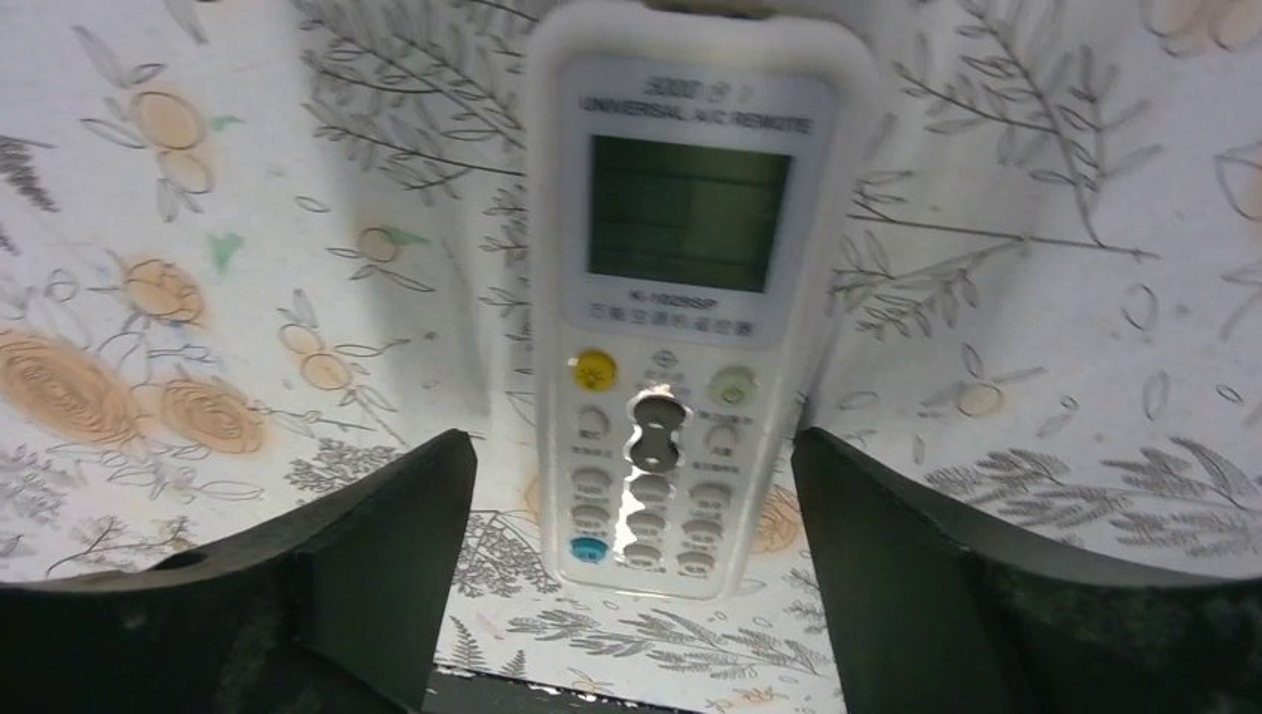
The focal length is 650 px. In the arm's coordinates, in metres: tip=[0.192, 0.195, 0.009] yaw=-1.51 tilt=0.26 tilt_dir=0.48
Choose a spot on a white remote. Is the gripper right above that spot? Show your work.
White remote: pixel (703, 115)
Where the gripper would land: (633, 443)
Gap right in the image ≈ 0.013 m
Gap up in the image ≈ 0.078 m
Image right, in the arm's axes = (cos(yaw), sin(yaw)) = (cos(-1.51), sin(-1.51)) = (0.061, -0.998)
Image up, in the arm's axes = (-sin(yaw), cos(yaw)) = (0.998, 0.061)
Move = gap right * image right + gap up * image up = 0.013 * (0.061, -0.998) + 0.078 * (0.998, 0.061) = (0.079, -0.008) m
New position = tip + move = (0.192, 0.195) + (0.079, -0.008) = (0.271, 0.187) m
Length of the move = sqrt(0.079^2 + (-0.008)^2) = 0.079 m
Lined up (within 0.02 m)? 0.079 >= 0.02, so no
